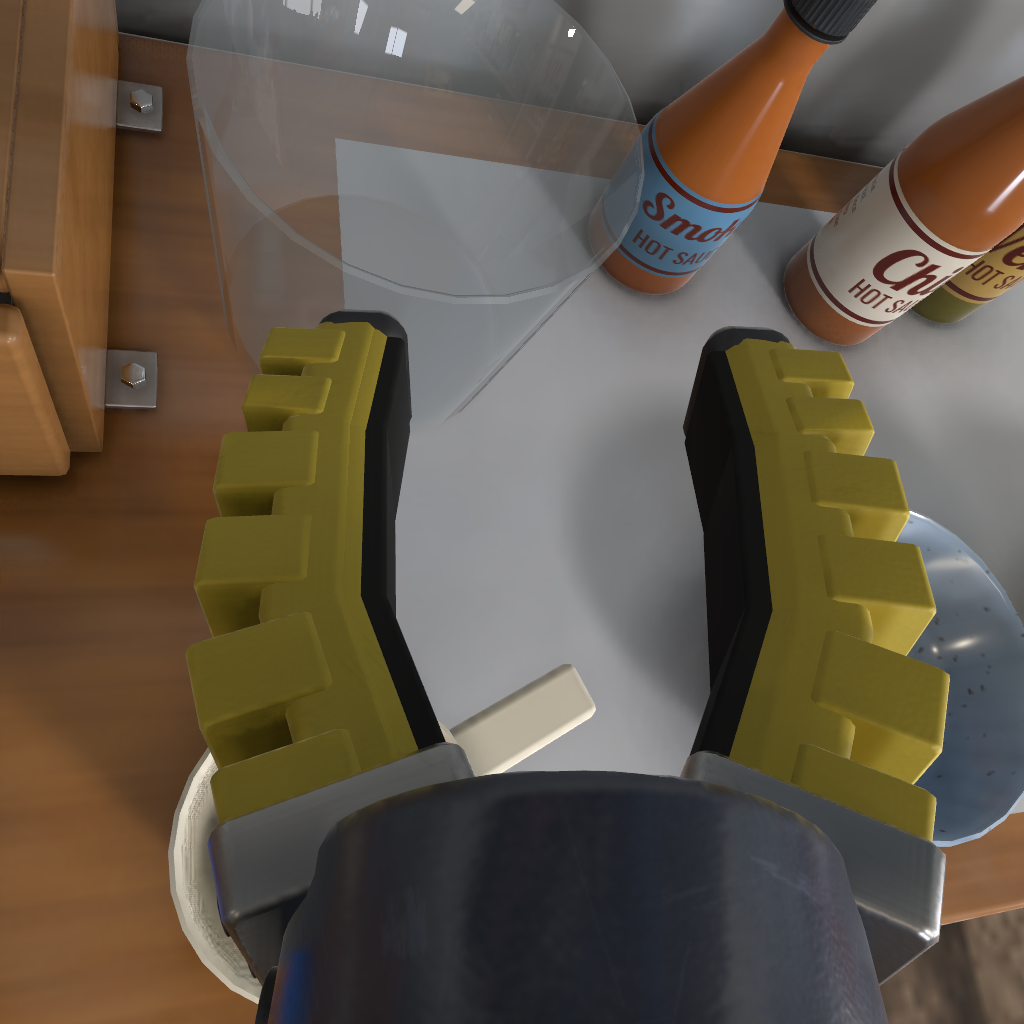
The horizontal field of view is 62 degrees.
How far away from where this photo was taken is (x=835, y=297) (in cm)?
42.5

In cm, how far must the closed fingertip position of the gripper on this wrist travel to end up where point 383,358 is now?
2.6

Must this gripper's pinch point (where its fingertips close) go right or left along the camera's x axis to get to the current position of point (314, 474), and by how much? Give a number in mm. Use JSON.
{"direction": "left", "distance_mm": 29}

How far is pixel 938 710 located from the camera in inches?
3.19

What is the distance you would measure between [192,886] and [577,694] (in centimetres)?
11.6

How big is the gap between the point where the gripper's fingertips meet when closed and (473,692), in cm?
22.2

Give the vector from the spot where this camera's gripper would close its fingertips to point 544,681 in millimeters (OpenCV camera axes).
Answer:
(4, 61, 132)

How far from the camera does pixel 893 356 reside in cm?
46.7

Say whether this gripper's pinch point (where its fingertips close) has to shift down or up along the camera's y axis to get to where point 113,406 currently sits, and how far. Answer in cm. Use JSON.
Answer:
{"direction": "up", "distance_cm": 2.9}

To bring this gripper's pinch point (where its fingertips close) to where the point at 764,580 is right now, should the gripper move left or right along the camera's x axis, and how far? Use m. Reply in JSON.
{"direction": "right", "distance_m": 0.022}

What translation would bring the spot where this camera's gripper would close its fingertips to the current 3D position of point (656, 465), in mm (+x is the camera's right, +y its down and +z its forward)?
(61, -11, 270)

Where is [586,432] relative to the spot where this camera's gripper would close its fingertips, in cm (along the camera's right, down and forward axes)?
(2.8, -2.6, 26.3)

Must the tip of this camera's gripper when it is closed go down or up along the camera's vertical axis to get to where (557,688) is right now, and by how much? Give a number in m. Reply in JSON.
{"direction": "down", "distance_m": 0.063}

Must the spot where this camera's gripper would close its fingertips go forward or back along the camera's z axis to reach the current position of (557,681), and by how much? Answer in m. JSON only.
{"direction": "forward", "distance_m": 0.133}

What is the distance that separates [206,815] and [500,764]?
8.7cm

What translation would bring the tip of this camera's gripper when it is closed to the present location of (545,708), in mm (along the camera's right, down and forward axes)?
(4, 68, 129)

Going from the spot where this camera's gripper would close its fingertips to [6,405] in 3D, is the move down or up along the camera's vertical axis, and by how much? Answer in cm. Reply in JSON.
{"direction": "up", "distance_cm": 2.0}

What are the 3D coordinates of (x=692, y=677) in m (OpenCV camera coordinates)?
(0.077, 0.070, 0.361)

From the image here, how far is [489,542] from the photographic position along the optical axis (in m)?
0.351
